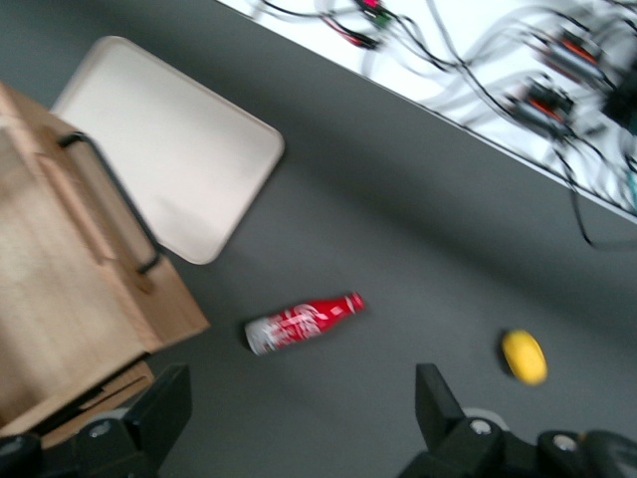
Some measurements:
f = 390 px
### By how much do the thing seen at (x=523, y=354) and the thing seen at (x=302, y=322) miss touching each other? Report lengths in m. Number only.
0.232

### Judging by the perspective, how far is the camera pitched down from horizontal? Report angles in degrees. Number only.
86

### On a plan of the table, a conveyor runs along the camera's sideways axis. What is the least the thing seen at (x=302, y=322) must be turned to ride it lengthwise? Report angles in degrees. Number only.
20

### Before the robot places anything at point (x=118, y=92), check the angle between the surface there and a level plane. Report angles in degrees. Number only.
0

